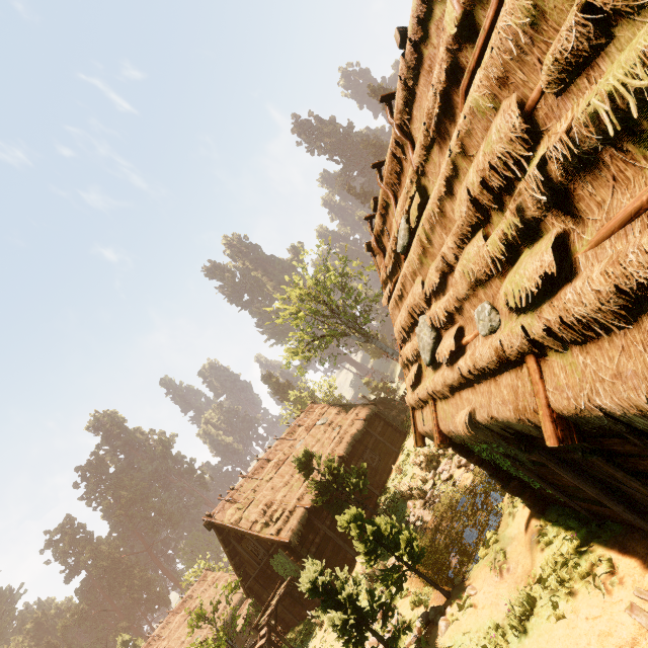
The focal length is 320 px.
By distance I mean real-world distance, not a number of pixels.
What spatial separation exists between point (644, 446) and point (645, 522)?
10.3ft

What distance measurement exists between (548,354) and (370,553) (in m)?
8.88

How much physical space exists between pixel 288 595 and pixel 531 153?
23642mm

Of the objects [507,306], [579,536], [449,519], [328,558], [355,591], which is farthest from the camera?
[328,558]

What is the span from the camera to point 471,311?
16.3 feet

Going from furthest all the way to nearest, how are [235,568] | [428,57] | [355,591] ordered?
[235,568]
[355,591]
[428,57]

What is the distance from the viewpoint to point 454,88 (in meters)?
4.41

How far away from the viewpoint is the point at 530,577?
23.7 ft

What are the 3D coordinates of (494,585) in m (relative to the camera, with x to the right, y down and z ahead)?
(4.32, 6.62, 8.20)

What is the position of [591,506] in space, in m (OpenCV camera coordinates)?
(5.07, 3.46, 6.14)

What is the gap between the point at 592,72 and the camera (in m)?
2.47

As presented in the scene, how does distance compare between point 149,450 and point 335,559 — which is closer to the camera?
point 335,559

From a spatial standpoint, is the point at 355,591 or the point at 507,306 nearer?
the point at 507,306

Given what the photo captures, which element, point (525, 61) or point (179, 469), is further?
point (179, 469)

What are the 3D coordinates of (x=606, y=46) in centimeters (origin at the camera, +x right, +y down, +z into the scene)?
(204, -200, 233)

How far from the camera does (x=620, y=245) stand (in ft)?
7.74

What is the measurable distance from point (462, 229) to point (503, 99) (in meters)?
1.55

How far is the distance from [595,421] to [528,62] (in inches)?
134

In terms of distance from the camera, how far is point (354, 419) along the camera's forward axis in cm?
2461

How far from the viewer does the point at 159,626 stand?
29391 mm

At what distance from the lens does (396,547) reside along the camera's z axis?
10188mm

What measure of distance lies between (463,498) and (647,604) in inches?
383

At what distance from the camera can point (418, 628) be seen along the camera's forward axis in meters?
9.47
